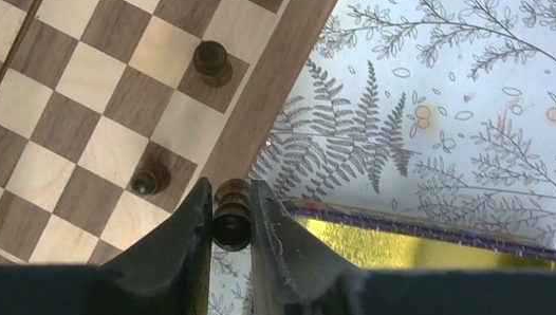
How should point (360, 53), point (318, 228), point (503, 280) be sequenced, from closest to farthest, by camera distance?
point (503, 280) < point (318, 228) < point (360, 53)

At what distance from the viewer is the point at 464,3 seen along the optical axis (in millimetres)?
278

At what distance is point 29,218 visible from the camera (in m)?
0.242

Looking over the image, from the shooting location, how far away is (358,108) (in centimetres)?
27.7

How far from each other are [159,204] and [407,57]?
0.553 ft

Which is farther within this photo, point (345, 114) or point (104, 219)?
point (345, 114)

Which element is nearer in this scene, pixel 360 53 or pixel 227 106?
pixel 227 106

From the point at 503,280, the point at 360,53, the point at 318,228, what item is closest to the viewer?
the point at 503,280

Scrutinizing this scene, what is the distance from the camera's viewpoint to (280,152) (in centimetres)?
27.6

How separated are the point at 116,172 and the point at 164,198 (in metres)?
0.030

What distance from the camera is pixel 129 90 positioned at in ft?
0.794

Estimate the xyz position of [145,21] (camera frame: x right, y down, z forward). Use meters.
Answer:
(-0.073, -0.074, 0.240)

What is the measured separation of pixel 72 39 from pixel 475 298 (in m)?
0.251

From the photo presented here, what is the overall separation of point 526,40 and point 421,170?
0.100 m

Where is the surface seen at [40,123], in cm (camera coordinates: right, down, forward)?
(-13.1, -1.9, 23.9)

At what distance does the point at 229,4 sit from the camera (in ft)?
0.799

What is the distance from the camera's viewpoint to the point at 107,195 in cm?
24.5

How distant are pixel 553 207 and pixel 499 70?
0.289 ft

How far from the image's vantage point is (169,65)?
0.797 ft

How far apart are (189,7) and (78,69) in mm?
69

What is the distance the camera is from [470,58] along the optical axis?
0.280 m

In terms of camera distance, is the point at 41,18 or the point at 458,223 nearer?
the point at 41,18

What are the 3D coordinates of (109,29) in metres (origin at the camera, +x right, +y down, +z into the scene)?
(-0.092, -0.070, 0.239)
